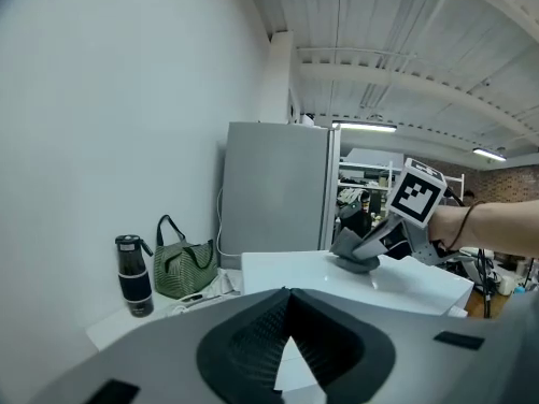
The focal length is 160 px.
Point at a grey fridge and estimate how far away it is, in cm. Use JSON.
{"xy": [280, 168], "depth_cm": 87.1}
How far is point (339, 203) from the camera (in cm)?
187.3
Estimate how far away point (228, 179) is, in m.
0.87
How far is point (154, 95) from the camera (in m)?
0.46
